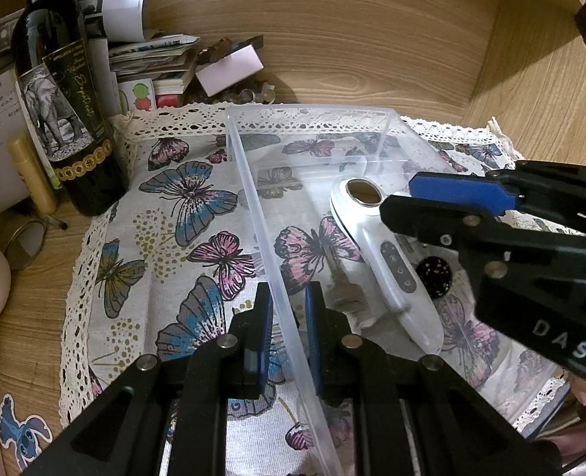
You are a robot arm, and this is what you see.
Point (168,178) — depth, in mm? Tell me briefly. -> Seen from the camera, point (168,178) lies at a depth of 230 millimeters.
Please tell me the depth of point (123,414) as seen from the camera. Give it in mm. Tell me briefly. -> From where the picture was taken, point (123,414) is about 48 millimeters away.
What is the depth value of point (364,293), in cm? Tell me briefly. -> The distance between the lens and point (364,293) is 18.3 centimeters.
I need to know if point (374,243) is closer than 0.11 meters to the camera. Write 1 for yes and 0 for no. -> 0
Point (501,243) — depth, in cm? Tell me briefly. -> From where the picture was taken, point (501,243) is about 6.5 centimeters away.
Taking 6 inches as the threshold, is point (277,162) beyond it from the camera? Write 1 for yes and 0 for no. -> 1
